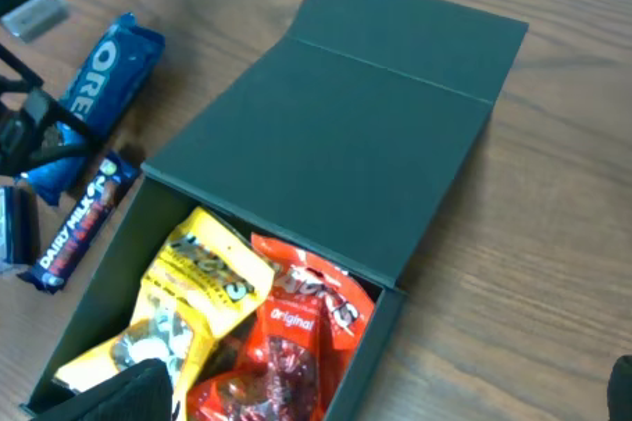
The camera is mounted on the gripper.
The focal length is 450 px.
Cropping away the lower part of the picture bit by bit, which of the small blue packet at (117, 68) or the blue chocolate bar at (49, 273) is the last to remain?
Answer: the small blue packet
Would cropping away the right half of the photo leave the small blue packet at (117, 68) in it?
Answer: yes
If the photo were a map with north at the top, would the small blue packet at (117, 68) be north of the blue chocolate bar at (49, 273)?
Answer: yes
